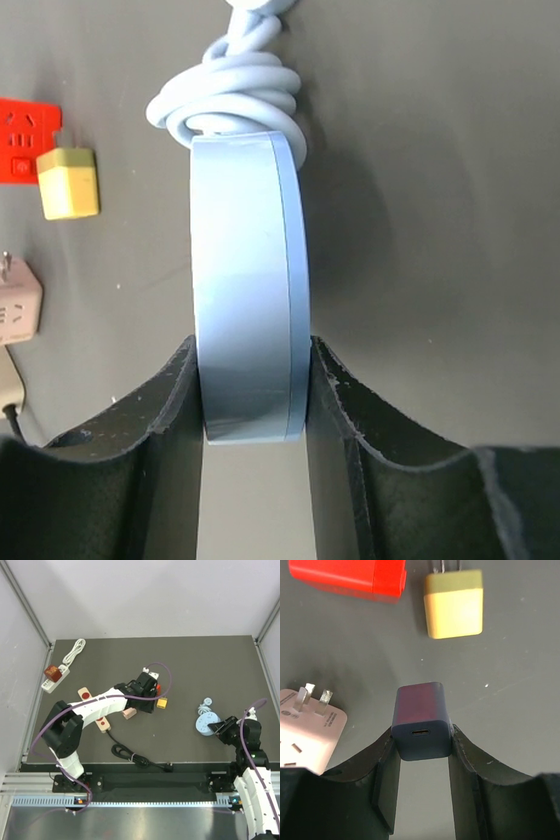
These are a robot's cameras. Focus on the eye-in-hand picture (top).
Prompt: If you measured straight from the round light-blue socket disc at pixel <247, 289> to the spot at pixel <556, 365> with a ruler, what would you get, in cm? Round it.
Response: Approx. 10 centimetres

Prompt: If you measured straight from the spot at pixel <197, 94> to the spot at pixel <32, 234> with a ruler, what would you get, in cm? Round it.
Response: Approx. 32 centimetres

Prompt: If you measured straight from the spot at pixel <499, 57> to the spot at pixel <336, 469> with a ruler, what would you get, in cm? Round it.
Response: Approx. 15 centimetres

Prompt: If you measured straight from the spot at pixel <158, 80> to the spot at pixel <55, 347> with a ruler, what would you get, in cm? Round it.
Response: Approx. 26 centimetres

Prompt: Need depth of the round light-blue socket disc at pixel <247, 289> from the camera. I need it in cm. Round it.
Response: Approx. 11 centimetres

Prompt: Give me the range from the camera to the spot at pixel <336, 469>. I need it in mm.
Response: Approx. 32 millimetres

